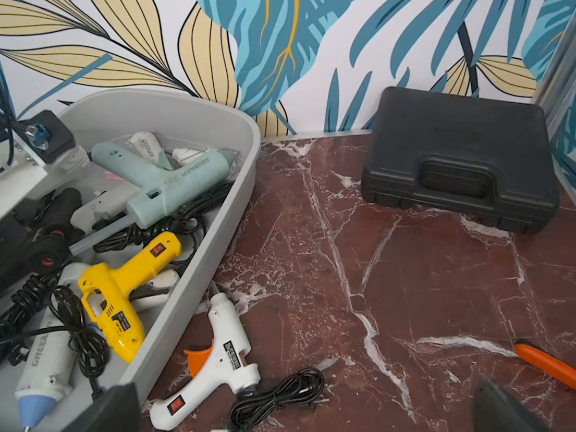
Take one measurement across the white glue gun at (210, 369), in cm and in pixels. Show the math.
Real size ≈ 7.7 cm
Opposite edges: (188, 358), (250, 389)
Size in the image = √((250 − 188)² + (389 − 358)²) = 69 px
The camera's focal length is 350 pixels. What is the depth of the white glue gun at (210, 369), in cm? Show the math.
Depth = focal length × real size ÷ size in the image = 350 × 7.7 ÷ 69 = 39.1 cm
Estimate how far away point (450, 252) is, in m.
0.452
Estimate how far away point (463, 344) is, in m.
0.385
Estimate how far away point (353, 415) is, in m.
0.352
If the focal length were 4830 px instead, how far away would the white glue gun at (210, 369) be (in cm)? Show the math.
Depth = focal length × real size ÷ size in the image = 4830 × 7.7 ÷ 69 = 539.0 cm
